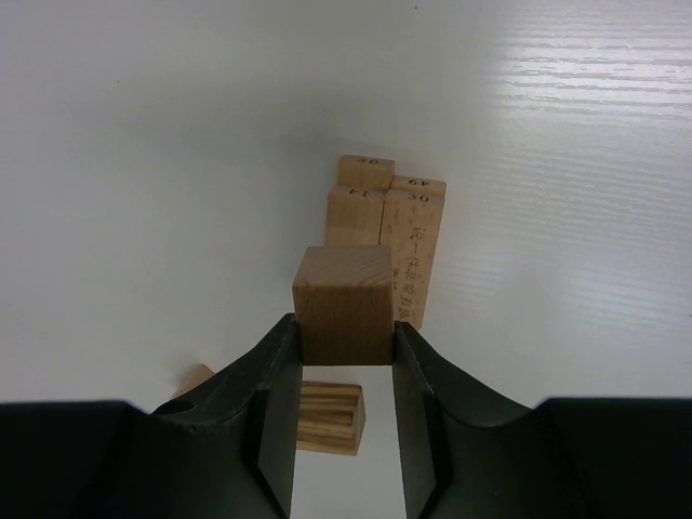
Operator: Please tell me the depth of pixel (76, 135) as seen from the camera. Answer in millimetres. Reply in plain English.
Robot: Close to 230 mm.
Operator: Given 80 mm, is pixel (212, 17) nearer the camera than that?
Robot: No.
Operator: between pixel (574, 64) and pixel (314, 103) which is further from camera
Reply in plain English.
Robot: Pixel (314, 103) is deeper.
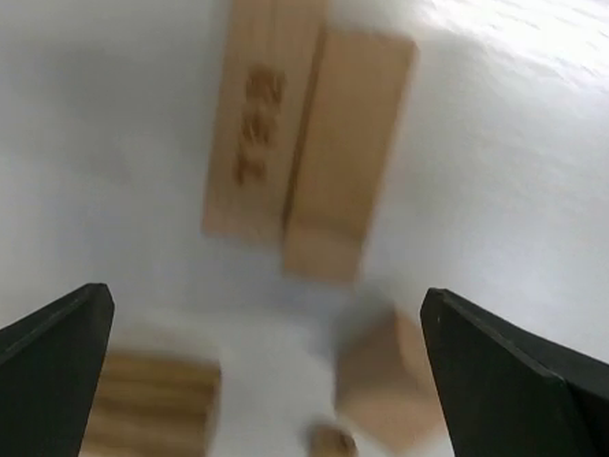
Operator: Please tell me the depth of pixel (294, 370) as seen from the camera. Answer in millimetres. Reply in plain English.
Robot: Close to 202 mm.
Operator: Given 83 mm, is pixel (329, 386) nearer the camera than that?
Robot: No.
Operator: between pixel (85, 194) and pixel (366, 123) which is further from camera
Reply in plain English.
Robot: Pixel (85, 194) is deeper.
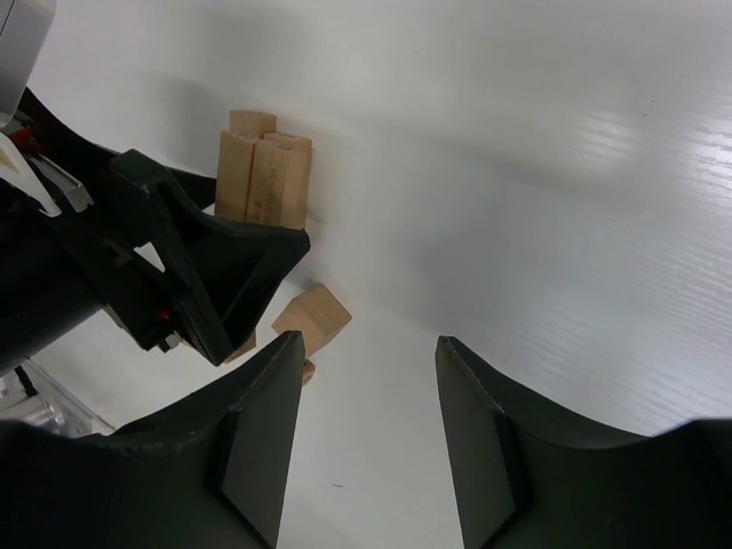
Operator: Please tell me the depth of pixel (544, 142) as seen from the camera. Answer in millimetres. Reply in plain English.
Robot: Close to 198 mm.
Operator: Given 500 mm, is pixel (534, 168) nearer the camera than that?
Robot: Yes.
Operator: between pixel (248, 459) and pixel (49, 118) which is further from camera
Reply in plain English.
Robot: Pixel (49, 118) is deeper.
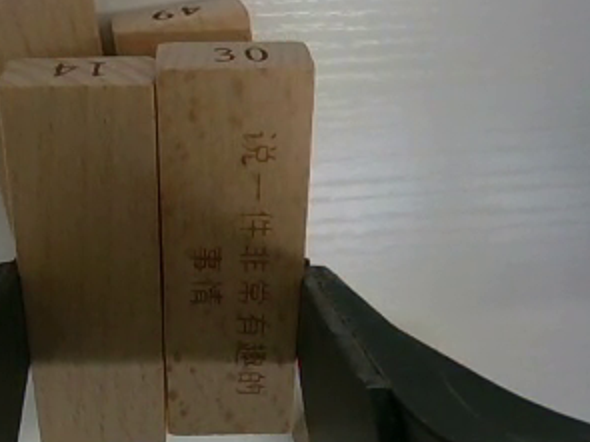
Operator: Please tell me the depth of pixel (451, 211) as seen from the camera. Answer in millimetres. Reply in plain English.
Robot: Close to 182 mm.
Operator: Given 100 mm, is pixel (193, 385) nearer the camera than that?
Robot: No.
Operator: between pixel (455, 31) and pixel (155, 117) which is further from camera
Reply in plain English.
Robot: Pixel (455, 31) is deeper.
